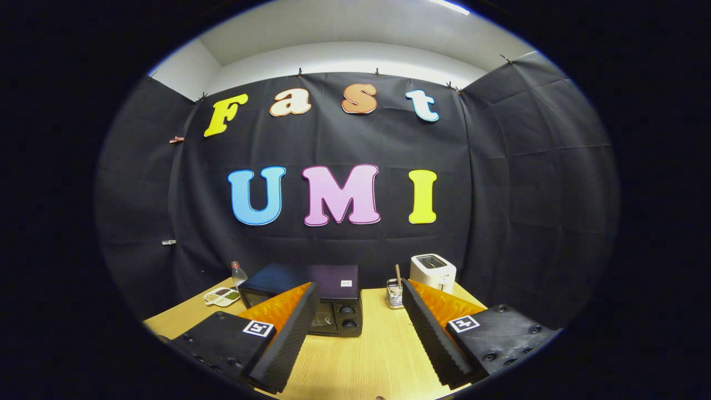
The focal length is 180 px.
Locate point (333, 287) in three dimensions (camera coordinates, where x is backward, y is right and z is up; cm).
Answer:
(-41.9, -7.0, -23.4)

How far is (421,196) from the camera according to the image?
887 millimetres

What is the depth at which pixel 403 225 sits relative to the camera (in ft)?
2.856

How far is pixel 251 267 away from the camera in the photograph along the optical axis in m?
0.776

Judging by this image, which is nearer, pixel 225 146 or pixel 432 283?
pixel 432 283

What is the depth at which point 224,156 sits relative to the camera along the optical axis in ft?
2.516

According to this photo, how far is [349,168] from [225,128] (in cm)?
83.1

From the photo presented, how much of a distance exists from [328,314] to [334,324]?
5.0 cm

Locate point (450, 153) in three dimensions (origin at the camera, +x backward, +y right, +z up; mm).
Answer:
(-916, 520, 360)

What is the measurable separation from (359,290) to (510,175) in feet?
3.182

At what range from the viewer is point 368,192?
0.853m

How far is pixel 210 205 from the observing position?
0.752m

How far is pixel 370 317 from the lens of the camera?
0.505 metres

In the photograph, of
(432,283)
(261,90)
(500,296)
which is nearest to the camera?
(432,283)

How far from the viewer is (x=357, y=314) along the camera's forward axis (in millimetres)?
364

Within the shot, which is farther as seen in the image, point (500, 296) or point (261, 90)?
point (261, 90)

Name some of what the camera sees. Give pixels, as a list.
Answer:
- ceiling strip (449, 5)
- wooden table (366, 355)

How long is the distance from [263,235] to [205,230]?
399mm
